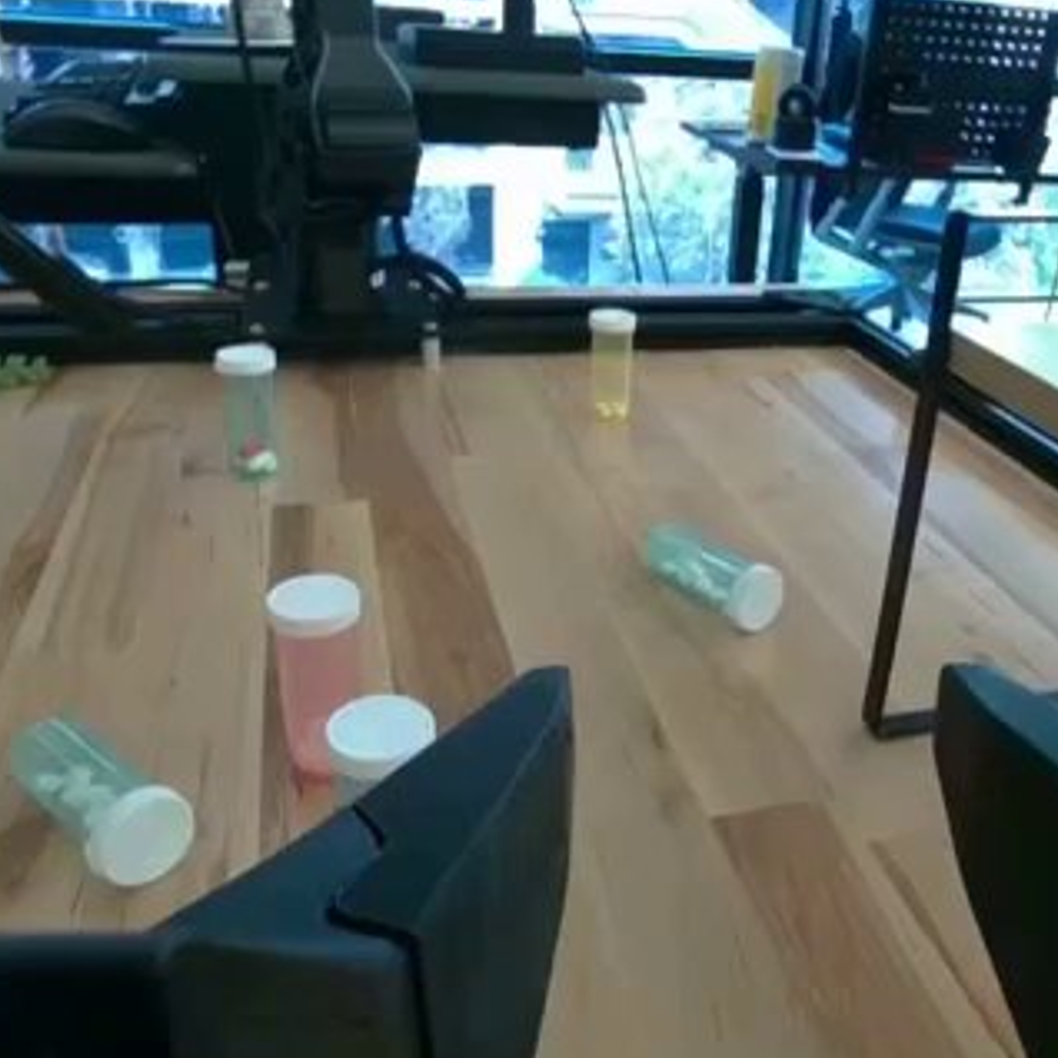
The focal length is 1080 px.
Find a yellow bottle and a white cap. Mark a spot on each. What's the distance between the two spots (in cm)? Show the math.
Yellow bottle: at (607, 321), depth ≈ 62.8 cm
White cap: at (311, 603), depth ≈ 31.3 cm
Difference in the image plane ≈ 15.7 cm
Depth difference = 62.8 - 31.3 = 31.5 cm
Distance = sqrt(difference in the image plane^2 + depth difference^2) = sqrt(15.7^2 + 31.5^2) = 35.2 cm
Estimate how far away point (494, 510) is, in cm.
51.7
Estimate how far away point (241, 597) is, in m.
0.428
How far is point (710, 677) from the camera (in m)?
0.404
